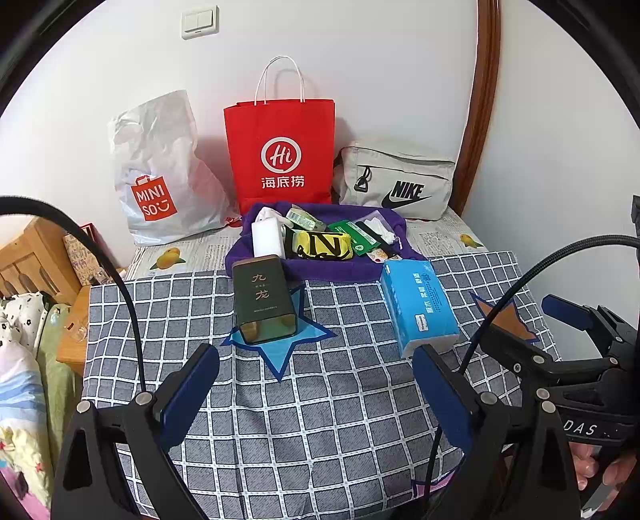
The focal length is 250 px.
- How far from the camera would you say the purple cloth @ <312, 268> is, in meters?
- Approximately 0.420 m
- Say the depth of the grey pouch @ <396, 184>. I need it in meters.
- Approximately 0.539 m
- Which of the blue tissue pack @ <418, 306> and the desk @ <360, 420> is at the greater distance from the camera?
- The blue tissue pack
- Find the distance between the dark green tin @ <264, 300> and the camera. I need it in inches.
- Approximately 12.9 in
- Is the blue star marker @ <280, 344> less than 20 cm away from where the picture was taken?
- No
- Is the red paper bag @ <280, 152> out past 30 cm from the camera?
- Yes
